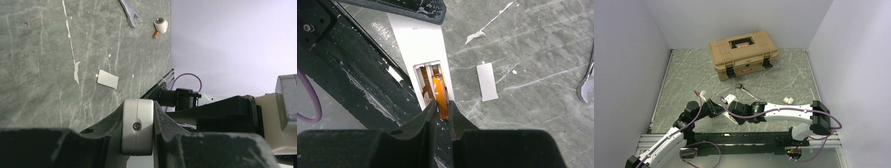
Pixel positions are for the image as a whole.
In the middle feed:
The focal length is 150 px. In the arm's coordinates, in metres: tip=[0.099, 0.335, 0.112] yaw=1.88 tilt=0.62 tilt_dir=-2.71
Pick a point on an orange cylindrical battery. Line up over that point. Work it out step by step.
Orange cylindrical battery: at (440, 91)
Going straight down, the gripper lands at: (450, 79)
Offset right in the image ~ -0.002 m
Offset up in the image ~ 0.013 m (measured parallel to the ground, though from here the point appears below the landing spot)
Image right, in the arm's axes = (cos(yaw), sin(yaw)) = (cos(1.88), sin(1.88)) = (-0.304, 0.953)
Image up, in the arm's axes = (-sin(yaw), cos(yaw)) = (-0.953, -0.304)
Move = offset right * image right + offset up * image up = -0.002 * (-0.304, 0.953) + 0.013 * (-0.953, -0.304) = (-0.012, -0.006) m
New position = tip + move = (0.099, 0.335) + (-0.012, -0.006) = (0.087, 0.329) m
Distance to move = sqrt((-0.012)**2 + (-0.006)**2) = 0.013 m
Lined up before moving (within 0.02 m)? 0.013 < 0.02, so yes
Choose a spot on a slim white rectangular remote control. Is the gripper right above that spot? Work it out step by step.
Slim white rectangular remote control: at (416, 42)
Going straight down, the gripper lands at: (450, 79)
Offset right in the image ~ -0.017 m
Offset up in the image ~ 0.057 m
Image right, in the arm's axes = (cos(yaw), sin(yaw)) = (cos(1.88), sin(1.88)) = (-0.304, 0.953)
Image up, in the arm's axes = (-sin(yaw), cos(yaw)) = (-0.953, -0.304)
Move = offset right * image right + offset up * image up = -0.017 * (-0.304, 0.953) + 0.057 * (-0.953, -0.304) = (-0.049, -0.034) m
New position = tip + move = (0.099, 0.335) + (-0.049, -0.034) = (0.050, 0.301) m
Distance to move = sqrt((-0.049)**2 + (-0.034)**2) = 0.060 m
Lined up (within 0.02 m)? 0.060 >= 0.02, so no
